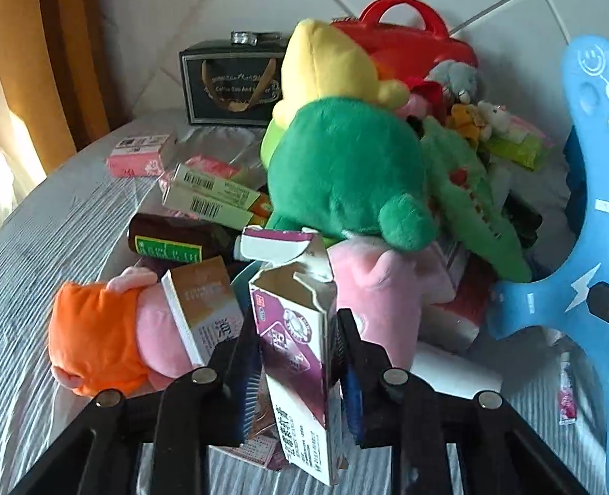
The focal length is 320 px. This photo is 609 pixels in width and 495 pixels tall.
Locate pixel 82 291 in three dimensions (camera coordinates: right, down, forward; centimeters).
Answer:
(-22.4, 4.7, 26.3)

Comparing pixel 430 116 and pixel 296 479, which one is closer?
pixel 296 479

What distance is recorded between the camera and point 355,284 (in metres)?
0.20

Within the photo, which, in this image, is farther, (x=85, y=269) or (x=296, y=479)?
(x=85, y=269)

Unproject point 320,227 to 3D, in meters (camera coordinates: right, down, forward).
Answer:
(0.012, -0.015, 0.244)

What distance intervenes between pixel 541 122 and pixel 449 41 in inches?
14.81

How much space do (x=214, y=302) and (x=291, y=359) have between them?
161mm

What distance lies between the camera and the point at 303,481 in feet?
0.76

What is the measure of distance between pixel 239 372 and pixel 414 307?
0.550 ft

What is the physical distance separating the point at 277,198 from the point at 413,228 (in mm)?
111

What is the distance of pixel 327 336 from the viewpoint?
9.0cm

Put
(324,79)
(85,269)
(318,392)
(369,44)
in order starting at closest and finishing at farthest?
1. (318,392)
2. (324,79)
3. (85,269)
4. (369,44)

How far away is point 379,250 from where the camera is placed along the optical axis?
217mm

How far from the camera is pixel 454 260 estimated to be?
0.881ft

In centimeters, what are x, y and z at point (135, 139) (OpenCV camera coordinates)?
(-33.5, -21.2, 54.2)

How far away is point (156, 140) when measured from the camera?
532mm

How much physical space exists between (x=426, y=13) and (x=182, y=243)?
0.57m

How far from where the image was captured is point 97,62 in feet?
2.10

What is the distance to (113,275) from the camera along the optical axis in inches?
14.61

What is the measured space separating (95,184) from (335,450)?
0.63 metres

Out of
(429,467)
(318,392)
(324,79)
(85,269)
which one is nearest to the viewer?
(429,467)

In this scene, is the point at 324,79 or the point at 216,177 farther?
the point at 216,177

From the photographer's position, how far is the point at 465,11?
1.548ft
